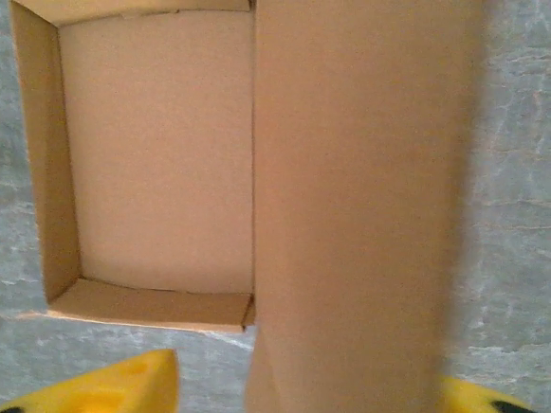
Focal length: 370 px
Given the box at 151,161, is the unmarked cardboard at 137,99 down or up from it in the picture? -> up
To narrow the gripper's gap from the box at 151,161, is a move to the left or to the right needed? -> left
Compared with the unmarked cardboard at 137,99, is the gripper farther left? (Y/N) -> N
